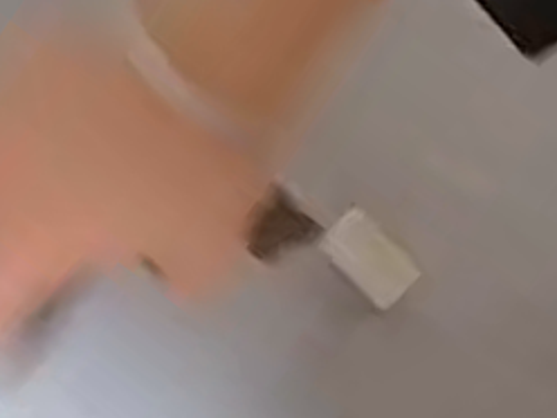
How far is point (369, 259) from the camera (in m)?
0.485
